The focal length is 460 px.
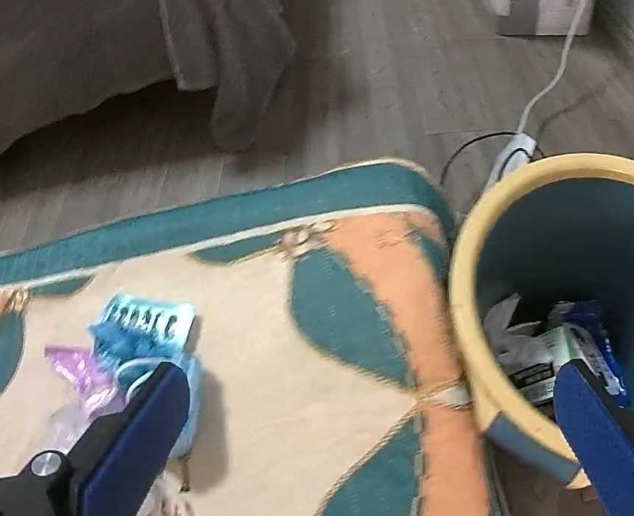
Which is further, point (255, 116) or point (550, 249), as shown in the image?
point (255, 116)

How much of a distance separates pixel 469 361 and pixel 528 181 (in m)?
0.162

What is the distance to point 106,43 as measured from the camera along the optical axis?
0.671 meters

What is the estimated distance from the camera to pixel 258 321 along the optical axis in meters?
0.352

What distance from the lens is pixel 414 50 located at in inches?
35.17

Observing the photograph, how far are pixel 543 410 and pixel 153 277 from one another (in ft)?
1.352

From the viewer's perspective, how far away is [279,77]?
0.923m

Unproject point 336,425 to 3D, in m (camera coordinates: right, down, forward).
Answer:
(0.011, 0.113, 0.293)

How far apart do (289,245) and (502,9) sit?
0.814 meters

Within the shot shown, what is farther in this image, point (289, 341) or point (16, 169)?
point (16, 169)

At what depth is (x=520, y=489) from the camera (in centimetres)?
42.9

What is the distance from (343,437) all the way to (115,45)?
72.4cm

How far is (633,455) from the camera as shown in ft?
0.205

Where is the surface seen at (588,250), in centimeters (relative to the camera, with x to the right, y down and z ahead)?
(27.0, -0.6, 39.5)

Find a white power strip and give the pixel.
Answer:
(514, 152)

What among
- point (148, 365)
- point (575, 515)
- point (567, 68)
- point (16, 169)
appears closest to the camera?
point (148, 365)

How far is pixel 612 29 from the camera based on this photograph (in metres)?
0.774

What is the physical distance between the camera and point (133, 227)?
1.393 feet
